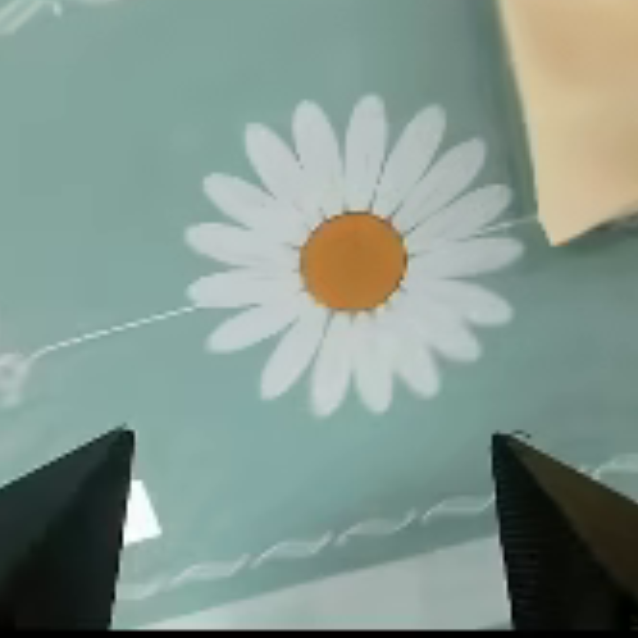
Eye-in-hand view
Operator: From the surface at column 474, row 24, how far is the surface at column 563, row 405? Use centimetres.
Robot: ~14.8 cm
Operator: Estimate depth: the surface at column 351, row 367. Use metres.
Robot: ~0.344 m
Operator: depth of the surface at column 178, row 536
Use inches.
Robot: ~14.5 in
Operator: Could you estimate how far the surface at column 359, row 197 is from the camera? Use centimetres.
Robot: ~32.2 cm
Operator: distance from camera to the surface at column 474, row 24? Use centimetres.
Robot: ~30.5 cm
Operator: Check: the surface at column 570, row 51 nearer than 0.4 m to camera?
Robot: Yes
